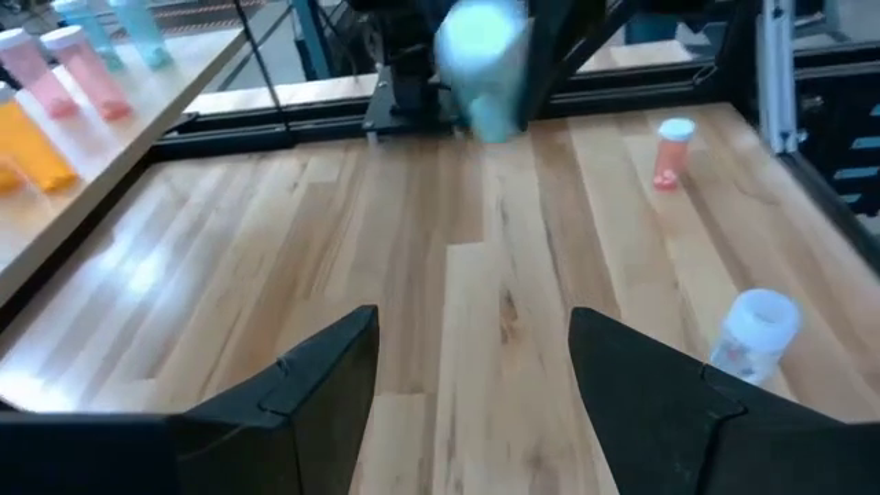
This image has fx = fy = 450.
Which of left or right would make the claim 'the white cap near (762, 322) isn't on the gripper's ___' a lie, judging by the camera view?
Right

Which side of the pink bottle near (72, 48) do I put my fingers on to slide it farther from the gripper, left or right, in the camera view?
Right

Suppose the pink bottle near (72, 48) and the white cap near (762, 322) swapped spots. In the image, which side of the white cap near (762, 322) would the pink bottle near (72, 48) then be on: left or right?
Right

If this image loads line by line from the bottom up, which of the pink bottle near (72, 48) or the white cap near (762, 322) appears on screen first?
The white cap

